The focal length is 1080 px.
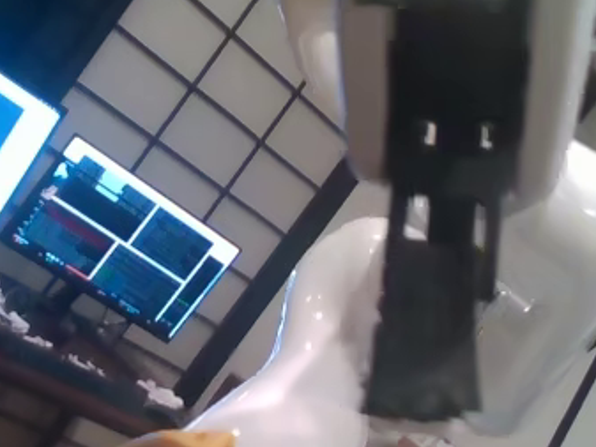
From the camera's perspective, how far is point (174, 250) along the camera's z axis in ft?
8.353

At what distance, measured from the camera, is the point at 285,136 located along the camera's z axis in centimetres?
289.2

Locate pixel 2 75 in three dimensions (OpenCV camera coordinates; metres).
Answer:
(-0.582, -0.293, 2.117)

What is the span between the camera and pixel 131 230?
247.3cm

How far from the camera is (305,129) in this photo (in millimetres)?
2916

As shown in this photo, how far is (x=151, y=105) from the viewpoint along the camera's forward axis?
266.1 cm

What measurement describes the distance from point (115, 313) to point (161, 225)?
0.246m

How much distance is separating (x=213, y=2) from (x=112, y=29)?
26.9 cm

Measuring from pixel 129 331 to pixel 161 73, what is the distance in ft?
2.196

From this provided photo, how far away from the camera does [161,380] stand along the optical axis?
2.872m

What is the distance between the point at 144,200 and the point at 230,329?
659mm

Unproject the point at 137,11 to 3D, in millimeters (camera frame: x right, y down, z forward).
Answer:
(-385, -506, 2588)

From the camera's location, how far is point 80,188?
2378mm

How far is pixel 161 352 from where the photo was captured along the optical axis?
2922 millimetres

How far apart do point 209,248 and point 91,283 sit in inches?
12.01

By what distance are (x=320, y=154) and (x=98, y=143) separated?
644mm

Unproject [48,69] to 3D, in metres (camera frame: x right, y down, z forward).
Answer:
(-0.594, -0.367, 2.563)

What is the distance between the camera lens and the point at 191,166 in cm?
277.0
